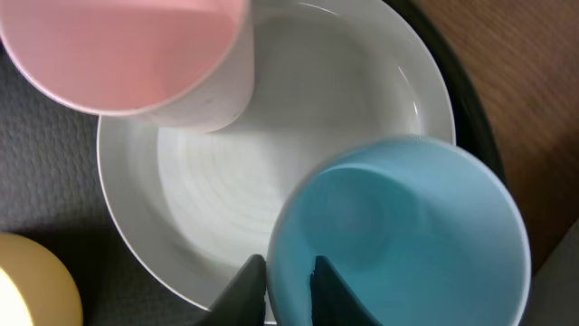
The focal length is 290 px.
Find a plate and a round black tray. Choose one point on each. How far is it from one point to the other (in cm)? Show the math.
Plate: pixel (350, 89), depth ≈ 17.3 cm
Round black tray: pixel (52, 206), depth ≈ 17.0 cm
Difference in the image plane ≈ 18.8 cm
Depth difference = 17.3 − 17.0 = 0.3 cm
Straight-line distance = √(difference in the image plane² + depth difference²) = √(18.8² + 0.3²) = 18.8 cm
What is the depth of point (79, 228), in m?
0.170
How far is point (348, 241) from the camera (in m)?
0.151
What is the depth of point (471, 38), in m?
0.184
